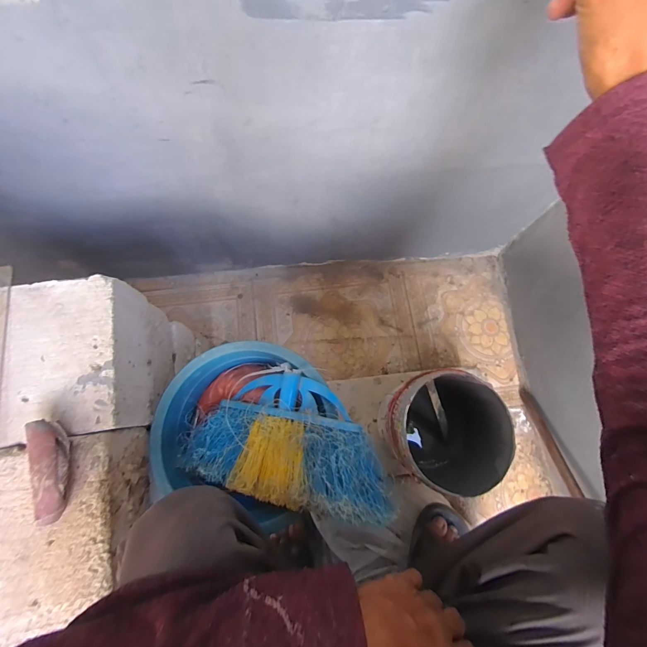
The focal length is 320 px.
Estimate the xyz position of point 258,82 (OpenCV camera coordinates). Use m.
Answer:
(-0.074, -0.274, 0.367)

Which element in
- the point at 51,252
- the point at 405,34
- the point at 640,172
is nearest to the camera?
the point at 640,172

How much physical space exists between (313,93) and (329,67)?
0.110 ft

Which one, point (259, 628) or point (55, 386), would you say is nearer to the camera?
point (259, 628)

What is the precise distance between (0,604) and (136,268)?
64.3cm

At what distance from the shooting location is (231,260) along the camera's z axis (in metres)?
0.801

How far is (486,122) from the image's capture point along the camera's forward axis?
17.71 inches

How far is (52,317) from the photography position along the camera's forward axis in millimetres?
411

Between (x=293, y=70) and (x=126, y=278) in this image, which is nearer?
(x=293, y=70)

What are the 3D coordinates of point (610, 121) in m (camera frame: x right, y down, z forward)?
(0.183, -0.129, 0.206)

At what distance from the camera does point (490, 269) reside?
2.870 ft

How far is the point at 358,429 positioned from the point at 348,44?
43.2 cm

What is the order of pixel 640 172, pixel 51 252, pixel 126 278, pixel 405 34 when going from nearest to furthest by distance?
pixel 640 172 < pixel 405 34 < pixel 51 252 < pixel 126 278

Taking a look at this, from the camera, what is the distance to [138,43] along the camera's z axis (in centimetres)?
32.2

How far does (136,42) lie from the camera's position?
0.321 m

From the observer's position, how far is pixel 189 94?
37.2 centimetres

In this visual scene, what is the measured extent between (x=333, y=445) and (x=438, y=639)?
194 millimetres

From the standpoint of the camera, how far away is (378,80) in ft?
1.240

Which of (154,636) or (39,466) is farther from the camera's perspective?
(39,466)

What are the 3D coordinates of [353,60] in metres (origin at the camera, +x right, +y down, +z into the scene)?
(0.033, -0.290, 0.355)

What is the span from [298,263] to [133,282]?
16.89 inches

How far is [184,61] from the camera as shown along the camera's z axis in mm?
338

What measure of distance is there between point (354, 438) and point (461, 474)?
0.334 meters
